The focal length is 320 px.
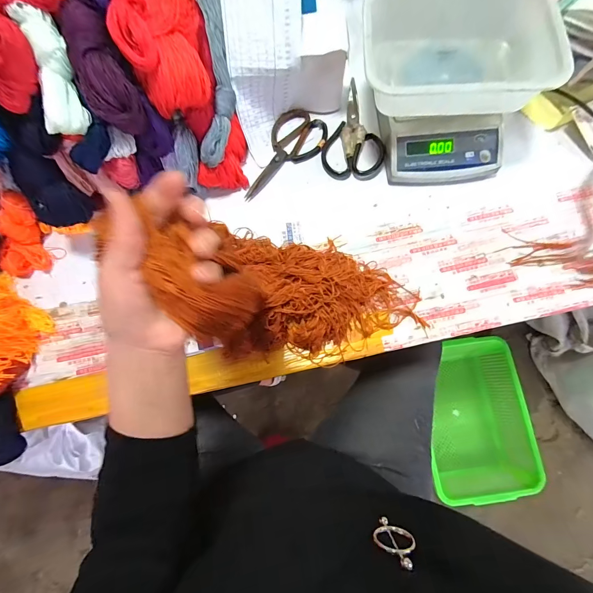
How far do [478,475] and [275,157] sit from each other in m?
1.076

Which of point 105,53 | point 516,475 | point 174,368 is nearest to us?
point 174,368

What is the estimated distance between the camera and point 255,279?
0.455m

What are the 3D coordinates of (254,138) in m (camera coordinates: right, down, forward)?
(-0.076, -0.288, 0.603)

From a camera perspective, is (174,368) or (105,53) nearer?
(174,368)

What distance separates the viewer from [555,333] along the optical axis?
0.923 metres

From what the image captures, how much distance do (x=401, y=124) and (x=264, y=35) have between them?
25.6cm

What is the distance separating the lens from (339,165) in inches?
23.06

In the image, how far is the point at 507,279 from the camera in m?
0.512

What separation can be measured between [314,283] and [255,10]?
0.423 meters

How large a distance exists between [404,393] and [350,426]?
123 mm

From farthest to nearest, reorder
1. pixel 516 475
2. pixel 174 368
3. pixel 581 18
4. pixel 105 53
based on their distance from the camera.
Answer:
pixel 516 475 > pixel 581 18 > pixel 105 53 > pixel 174 368

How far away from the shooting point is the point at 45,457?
33.72 inches

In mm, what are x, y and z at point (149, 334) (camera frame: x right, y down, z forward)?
(-112, 29, 246)

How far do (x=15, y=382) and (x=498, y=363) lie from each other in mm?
1211

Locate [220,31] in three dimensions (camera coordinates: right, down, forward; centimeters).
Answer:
(-11.5, -40.3, 51.1)

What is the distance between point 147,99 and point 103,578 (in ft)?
1.769

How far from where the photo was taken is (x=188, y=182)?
0.538 metres

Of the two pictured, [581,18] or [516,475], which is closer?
[581,18]

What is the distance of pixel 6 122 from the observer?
1.450 feet

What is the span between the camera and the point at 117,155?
0.482 m

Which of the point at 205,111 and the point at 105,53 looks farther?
the point at 205,111

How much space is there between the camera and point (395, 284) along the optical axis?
0.517 metres
